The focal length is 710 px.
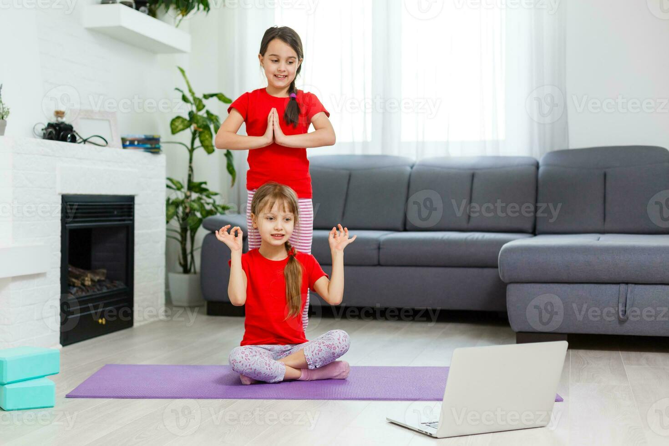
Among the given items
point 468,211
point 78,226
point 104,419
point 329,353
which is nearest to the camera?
point 104,419

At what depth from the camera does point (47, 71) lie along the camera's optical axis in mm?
3322

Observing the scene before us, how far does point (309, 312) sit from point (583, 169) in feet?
5.60

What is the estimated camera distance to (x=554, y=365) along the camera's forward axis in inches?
73.9

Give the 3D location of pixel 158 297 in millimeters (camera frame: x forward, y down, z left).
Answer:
(3893, 411, 971)

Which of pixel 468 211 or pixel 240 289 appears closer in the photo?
pixel 240 289

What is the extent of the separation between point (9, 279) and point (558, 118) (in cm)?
311

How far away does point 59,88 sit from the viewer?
3.40 m

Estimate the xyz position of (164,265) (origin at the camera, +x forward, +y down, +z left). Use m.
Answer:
(3.94, 0.24, 0.95)

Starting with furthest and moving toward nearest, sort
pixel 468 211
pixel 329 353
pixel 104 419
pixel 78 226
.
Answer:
pixel 468 211, pixel 78 226, pixel 329 353, pixel 104 419

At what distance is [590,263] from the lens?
2.85 meters

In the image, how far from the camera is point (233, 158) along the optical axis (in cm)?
472

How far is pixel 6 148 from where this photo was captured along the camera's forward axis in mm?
2850

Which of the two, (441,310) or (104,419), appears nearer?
(104,419)

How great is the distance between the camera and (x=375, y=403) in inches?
84.7

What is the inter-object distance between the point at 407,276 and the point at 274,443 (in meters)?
1.96

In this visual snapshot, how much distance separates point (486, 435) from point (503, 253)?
1244 millimetres

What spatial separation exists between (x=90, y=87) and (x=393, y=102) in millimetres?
1856

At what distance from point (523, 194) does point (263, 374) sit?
2.20 m

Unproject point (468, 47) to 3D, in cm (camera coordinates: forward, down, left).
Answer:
(439, -109, -83)

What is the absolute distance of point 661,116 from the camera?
4.09 m

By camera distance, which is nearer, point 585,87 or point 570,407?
point 570,407

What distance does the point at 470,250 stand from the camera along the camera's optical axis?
11.6ft
